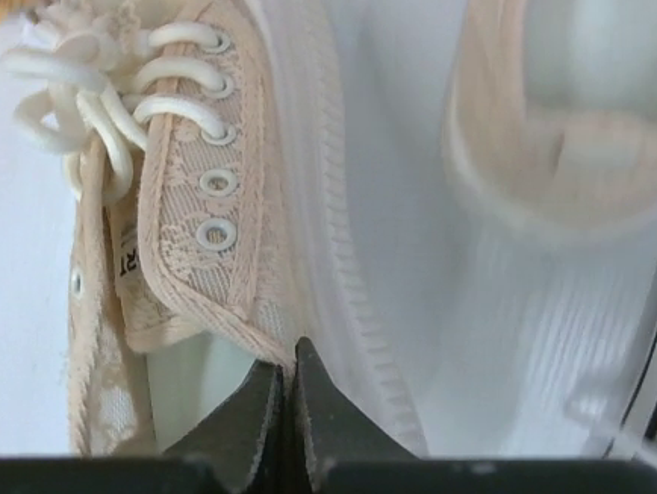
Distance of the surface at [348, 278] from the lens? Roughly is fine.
161 mm.
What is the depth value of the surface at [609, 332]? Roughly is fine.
209 mm.
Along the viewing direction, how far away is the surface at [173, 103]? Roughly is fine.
146 mm.
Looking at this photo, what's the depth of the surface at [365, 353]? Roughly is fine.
160 mm.
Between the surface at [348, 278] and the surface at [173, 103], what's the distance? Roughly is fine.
64 mm.
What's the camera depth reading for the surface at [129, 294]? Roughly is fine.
145 mm.
